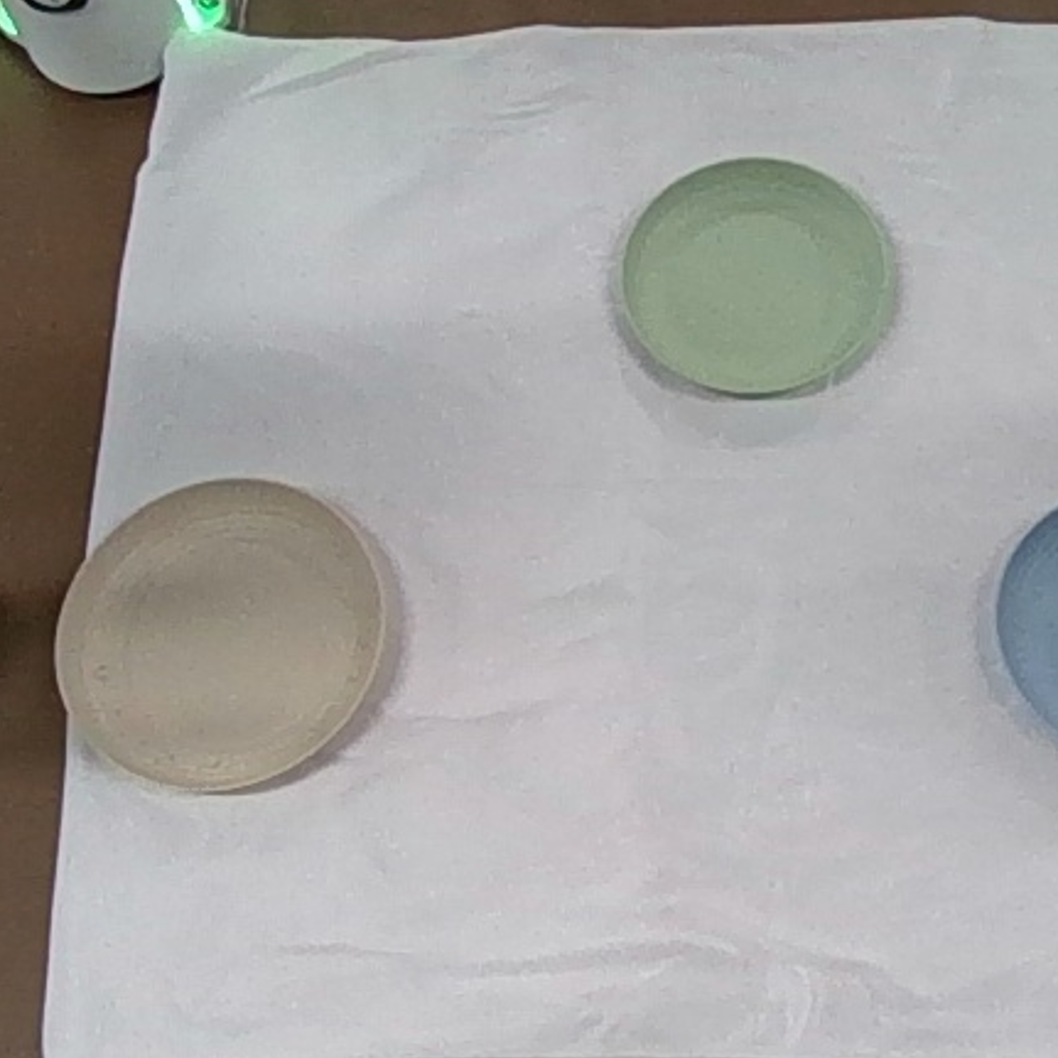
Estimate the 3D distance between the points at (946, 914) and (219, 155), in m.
0.793
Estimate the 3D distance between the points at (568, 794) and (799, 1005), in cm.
20.6
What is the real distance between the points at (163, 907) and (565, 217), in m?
0.572
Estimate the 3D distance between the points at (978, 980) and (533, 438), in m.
0.491
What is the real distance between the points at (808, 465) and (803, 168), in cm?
24.1
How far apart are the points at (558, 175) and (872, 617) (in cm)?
42.5
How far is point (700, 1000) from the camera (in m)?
1.017
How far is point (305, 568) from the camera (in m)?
1.137
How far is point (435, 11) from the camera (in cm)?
131.5
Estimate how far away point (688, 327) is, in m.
1.197
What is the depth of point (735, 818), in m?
1.072
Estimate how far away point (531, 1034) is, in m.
1.006
